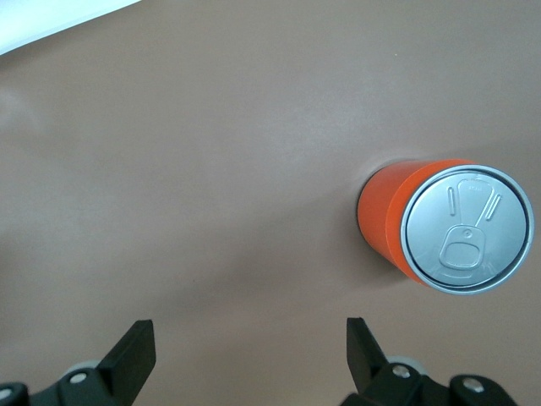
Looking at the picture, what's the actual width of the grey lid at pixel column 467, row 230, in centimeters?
About 16.1cm across.
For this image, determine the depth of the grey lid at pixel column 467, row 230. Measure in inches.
It's 15.9in away.
